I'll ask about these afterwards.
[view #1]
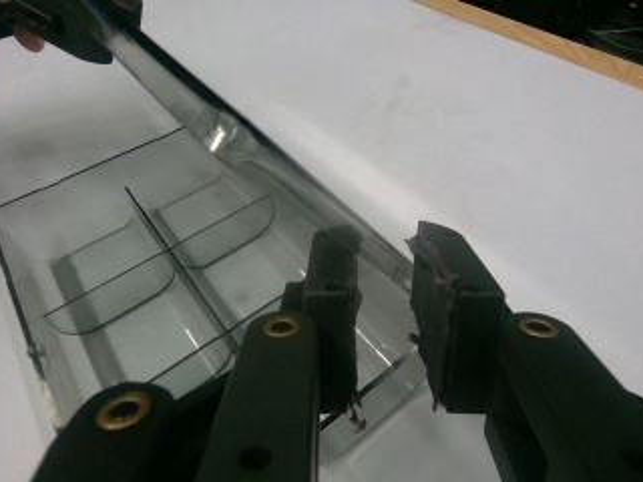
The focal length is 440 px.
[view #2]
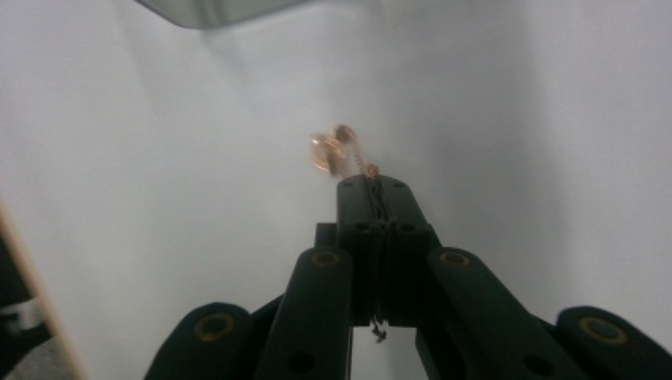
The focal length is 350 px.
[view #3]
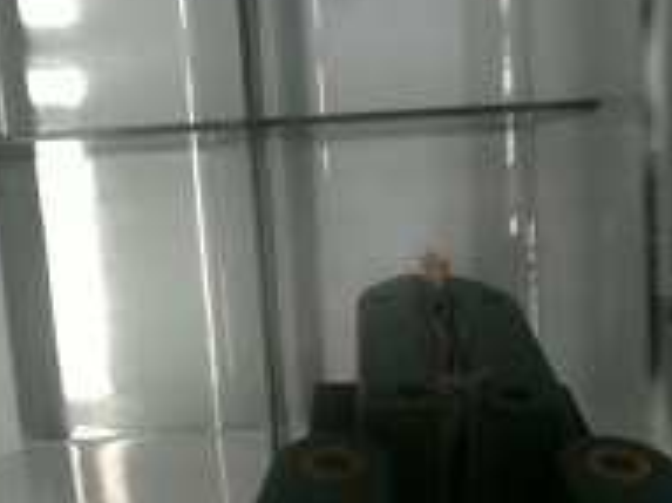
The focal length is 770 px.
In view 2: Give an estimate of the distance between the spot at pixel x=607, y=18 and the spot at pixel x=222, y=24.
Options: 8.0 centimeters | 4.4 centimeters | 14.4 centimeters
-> 14.4 centimeters
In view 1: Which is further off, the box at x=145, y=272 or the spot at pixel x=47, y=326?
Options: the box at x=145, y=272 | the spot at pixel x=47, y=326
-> the box at x=145, y=272
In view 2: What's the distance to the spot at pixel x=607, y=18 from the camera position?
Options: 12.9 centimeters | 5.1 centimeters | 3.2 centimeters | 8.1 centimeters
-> 12.9 centimeters
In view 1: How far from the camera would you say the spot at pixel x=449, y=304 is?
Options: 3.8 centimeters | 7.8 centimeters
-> 7.8 centimeters
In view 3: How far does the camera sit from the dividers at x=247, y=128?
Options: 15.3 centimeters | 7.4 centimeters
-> 15.3 centimeters
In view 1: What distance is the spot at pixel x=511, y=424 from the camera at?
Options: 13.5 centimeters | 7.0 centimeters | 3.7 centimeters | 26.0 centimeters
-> 7.0 centimeters
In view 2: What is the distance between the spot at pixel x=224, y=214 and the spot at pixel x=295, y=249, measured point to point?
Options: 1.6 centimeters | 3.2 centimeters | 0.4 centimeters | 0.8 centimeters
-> 3.2 centimeters
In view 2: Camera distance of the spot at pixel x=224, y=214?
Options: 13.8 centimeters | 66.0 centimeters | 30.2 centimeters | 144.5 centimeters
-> 13.8 centimeters
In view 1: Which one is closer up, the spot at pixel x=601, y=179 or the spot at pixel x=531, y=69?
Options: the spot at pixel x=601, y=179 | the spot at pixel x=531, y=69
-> the spot at pixel x=601, y=179
